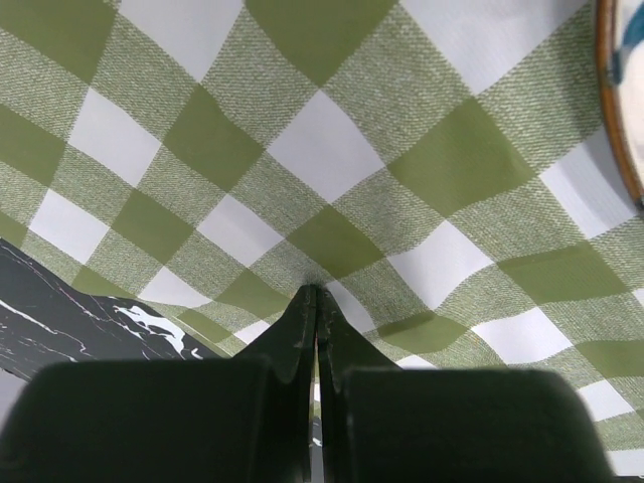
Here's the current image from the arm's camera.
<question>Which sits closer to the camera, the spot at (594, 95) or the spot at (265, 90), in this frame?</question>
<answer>The spot at (594, 95)</answer>
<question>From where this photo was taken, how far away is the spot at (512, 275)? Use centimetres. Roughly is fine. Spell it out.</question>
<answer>Eleven centimetres</answer>
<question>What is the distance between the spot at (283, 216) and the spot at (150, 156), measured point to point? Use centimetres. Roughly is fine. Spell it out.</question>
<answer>Five centimetres</answer>
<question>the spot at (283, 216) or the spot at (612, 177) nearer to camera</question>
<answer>The spot at (612, 177)</answer>
